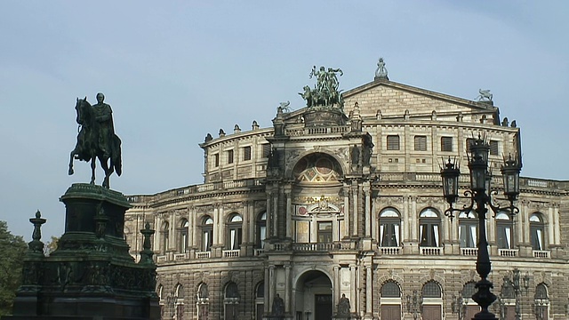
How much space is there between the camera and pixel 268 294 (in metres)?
65.8

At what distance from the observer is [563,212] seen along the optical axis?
228 feet

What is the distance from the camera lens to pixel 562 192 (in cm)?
6944

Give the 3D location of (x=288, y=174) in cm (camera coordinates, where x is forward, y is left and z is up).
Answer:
(6719, -32, -119)

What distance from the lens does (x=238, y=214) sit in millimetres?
72562

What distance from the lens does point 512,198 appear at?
24078 mm

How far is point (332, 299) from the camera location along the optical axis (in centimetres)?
6462

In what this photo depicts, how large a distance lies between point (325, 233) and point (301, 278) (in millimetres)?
4294

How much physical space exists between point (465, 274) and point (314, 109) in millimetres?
18046

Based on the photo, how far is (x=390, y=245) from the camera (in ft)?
221

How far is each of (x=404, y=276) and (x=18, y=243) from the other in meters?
31.6

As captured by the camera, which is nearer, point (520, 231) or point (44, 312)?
point (44, 312)

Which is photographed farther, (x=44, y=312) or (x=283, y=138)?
(x=283, y=138)

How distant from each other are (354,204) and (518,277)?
548 inches

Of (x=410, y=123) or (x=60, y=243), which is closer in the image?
(x=60, y=243)

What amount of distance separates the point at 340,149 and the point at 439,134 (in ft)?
40.7

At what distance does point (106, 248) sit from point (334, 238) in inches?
1668

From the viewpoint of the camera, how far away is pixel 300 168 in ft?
224

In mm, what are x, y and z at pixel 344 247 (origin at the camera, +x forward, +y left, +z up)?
(64062, -4640, -6771)

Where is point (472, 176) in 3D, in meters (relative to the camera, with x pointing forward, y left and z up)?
(22.41, -5.09, -0.44)

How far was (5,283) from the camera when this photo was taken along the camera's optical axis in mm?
62594
